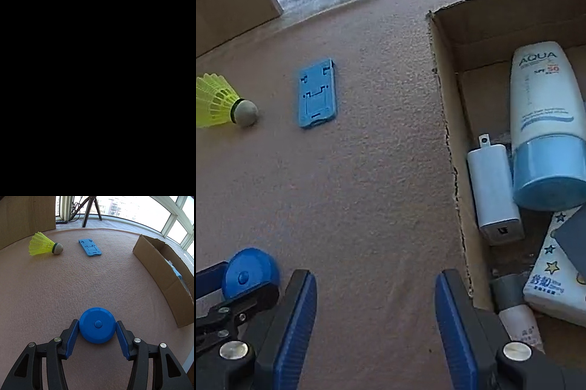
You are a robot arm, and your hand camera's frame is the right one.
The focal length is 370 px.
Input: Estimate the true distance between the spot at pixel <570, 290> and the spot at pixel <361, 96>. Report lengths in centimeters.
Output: 23.4 cm
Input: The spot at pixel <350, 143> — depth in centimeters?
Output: 29.8 cm
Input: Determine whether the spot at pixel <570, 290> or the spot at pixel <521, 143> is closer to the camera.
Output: the spot at pixel <570, 290>
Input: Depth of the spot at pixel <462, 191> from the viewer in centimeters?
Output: 18.1 cm
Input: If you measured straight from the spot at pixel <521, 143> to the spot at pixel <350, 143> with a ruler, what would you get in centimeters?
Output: 14.8 cm
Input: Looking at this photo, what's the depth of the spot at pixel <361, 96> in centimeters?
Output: 31.8 cm
